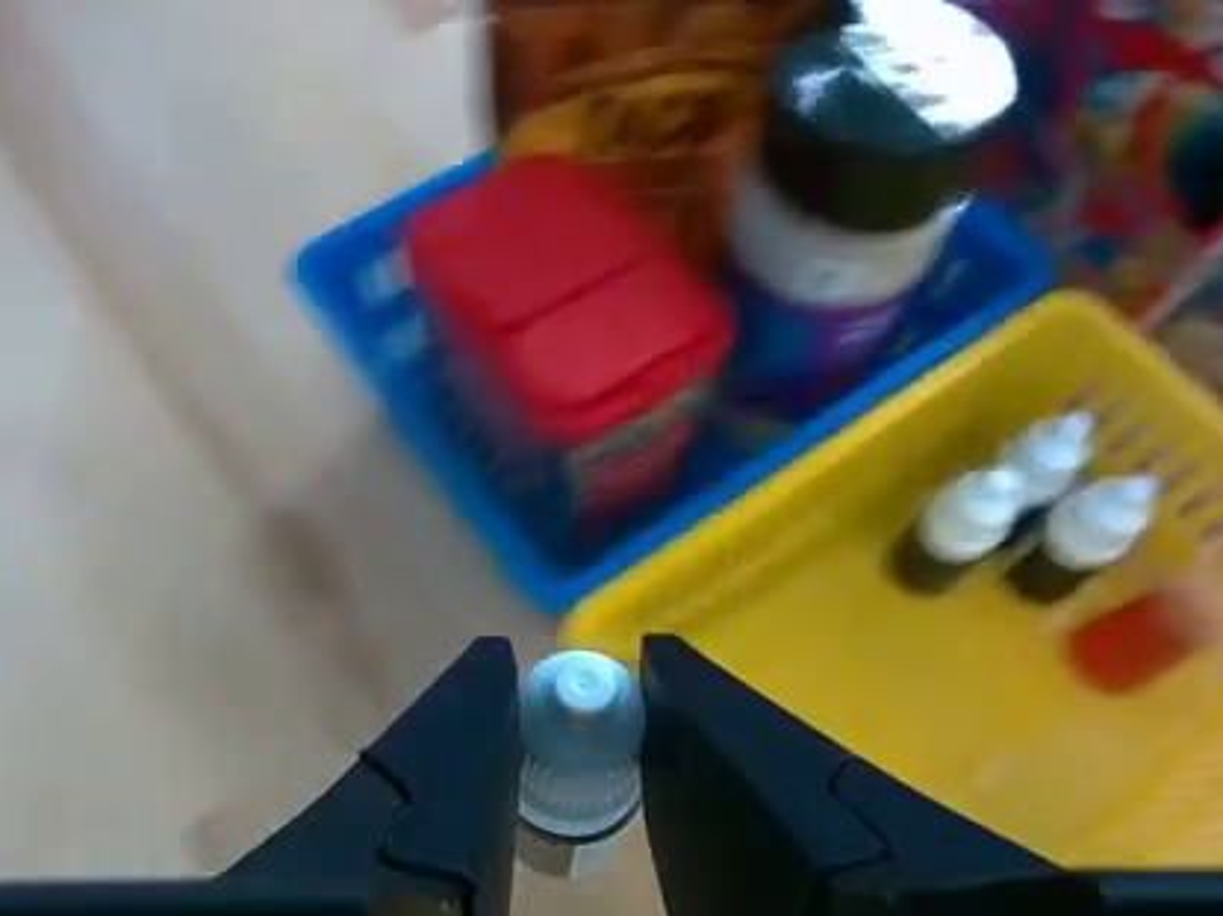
Putting the small white-capped bottle @ [1094, 525] into the spot the dark-lidded jar currently occupies means moving it which way in the image, right or left?
=> left
With pixel columns counted from the left edge, is the small white-capped bottle @ [1094, 525]'s column minus the centre column positive or negative?
=> positive
If you read the image row by row starting at the top edge, which of the dark-lidded jar or the small white-capped bottle @ [1094, 525] comes up first?
=> the dark-lidded jar
In a Cartesian frame with y pointing up over the image, would subtracting the y of the dark-lidded jar from the y of the small white-capped bottle @ [1094, 525] give a positive or negative number?
=> negative
